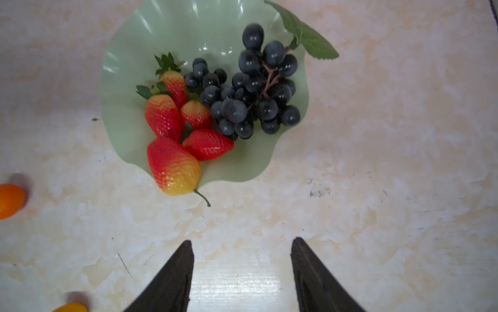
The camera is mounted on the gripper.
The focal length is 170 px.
<question>How far forward until the jaws are level with the red-yellow pear? Report lengths in centimetres. No need to be exact. Number only.</question>
<answer>7</answer>
<question>Is the closest approach of the TCP's axis to the red-yellow pear within 3cm?</question>
<answer>no</answer>
